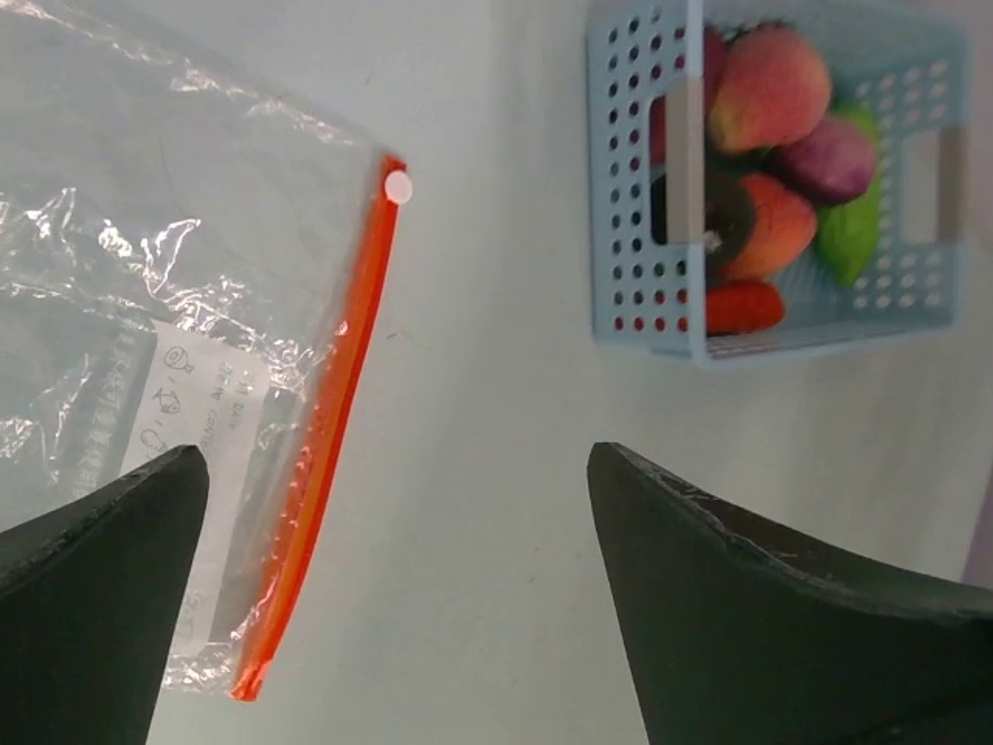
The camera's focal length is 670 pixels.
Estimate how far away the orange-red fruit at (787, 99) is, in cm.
41.7
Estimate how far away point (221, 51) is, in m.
0.291
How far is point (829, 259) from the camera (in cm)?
50.8
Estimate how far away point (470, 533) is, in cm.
37.7
